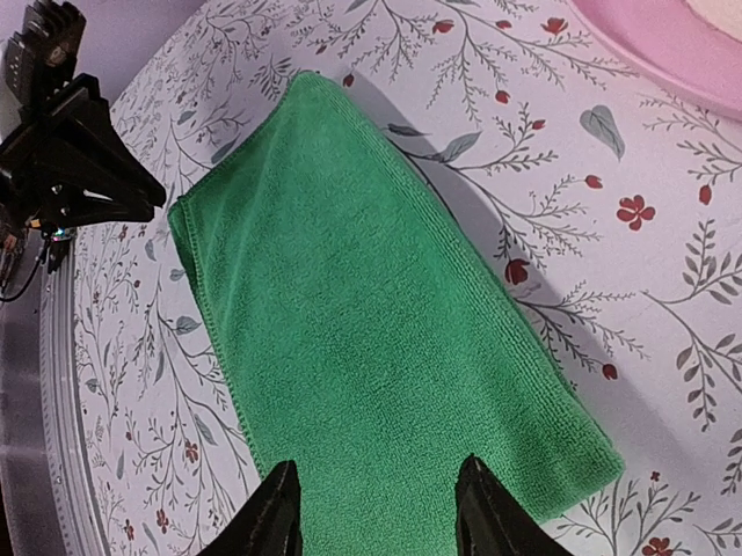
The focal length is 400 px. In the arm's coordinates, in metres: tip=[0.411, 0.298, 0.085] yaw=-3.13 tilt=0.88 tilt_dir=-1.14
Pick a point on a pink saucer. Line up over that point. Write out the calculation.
Pink saucer: at (674, 34)
Spot straight below the gripper: (442, 452)
Gap right in the image ≈ 0.153 m
Gap up in the image ≈ 0.186 m
Image right, in the arm's axes = (cos(yaw), sin(yaw)) = (cos(-3.13), sin(-3.13)) = (-1.000, -0.012)
Image up, in the arm's axes = (-sin(yaw), cos(yaw)) = (0.012, -1.000)
Move = gap right × image right + gap up × image up = 0.153 × (-1.000, -0.012) + 0.186 × (0.012, -1.000) = (-0.151, -0.188) m
Target = tip + move = (0.411, 0.298) + (-0.151, -0.188) = (0.260, 0.110) m
Distance to move = √((-0.151)² + (-0.188)²) = 0.241 m
Lined up before the move (within 0.02 m)? 0.241 ≥ 0.02, so no
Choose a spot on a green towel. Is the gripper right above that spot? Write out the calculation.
Green towel: at (379, 359)
Spot straight below the gripper: (442, 452)
Gap right in the image ≈ -0.028 m
Gap up in the image ≈ 0.039 m
Image right, in the arm's axes = (cos(yaw), sin(yaw)) = (cos(-3.13), sin(-3.13)) = (-1.000, -0.012)
Image up, in the arm's axes = (-sin(yaw), cos(yaw)) = (0.012, -1.000)
Move = gap right × image right + gap up × image up = -0.028 × (-1.000, -0.012) + 0.039 × (0.012, -1.000) = (0.028, -0.039) m
Target = tip + move = (0.411, 0.298) + (0.028, -0.039) = (0.439, 0.259) m
Distance to move = √(0.028² + (-0.039)²) = 0.048 m
Lined up (within 0.02 m)? 0.048 ≥ 0.02, so no
